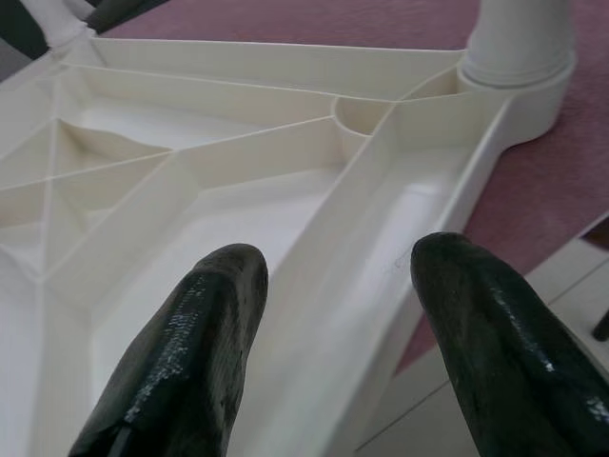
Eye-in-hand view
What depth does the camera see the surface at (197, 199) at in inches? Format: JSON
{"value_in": 8.6}
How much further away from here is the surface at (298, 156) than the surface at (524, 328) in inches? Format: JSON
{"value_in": 5.5}
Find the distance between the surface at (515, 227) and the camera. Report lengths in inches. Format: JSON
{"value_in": 6.1}
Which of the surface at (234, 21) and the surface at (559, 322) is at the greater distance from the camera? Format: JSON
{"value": "surface at (234, 21)"}
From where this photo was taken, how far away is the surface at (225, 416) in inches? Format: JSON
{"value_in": 2.6}
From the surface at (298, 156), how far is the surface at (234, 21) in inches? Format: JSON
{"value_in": 11.9}
